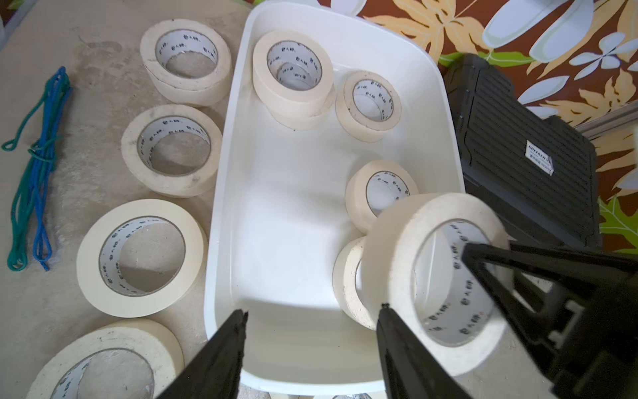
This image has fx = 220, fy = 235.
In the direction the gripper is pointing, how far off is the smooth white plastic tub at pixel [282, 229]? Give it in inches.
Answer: ~8.1 in.
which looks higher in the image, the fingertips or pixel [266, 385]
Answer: The fingertips.
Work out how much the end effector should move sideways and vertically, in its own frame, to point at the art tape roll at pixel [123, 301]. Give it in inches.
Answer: Left: 7.8 in, then down: 4.1 in.
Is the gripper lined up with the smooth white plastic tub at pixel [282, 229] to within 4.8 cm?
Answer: No.
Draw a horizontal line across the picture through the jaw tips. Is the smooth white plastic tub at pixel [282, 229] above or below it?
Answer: Above.
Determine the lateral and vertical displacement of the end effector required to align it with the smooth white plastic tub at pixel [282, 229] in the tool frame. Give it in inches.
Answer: Left: 1.9 in, then down: 3.9 in.
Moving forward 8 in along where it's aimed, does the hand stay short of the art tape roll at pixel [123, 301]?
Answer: No.
